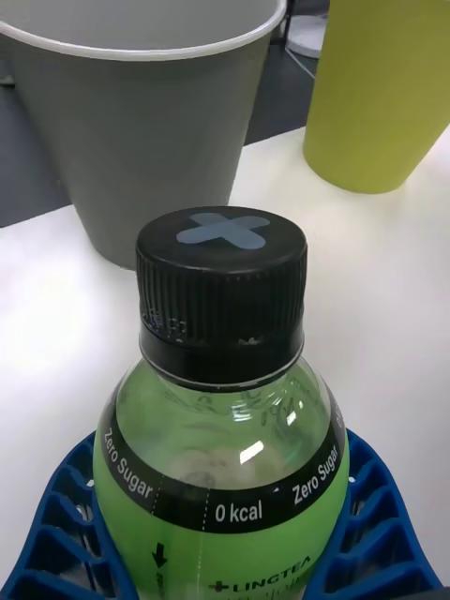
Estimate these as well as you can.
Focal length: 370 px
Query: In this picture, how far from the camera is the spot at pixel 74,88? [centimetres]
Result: around 21 cm
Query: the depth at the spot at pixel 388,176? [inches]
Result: around 19 in
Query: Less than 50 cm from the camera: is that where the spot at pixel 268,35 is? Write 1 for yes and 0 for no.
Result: 1
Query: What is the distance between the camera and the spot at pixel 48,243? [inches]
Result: around 16 in
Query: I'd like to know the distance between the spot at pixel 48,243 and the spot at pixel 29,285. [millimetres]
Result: around 57 mm
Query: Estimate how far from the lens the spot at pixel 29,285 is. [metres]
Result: around 0.37 m
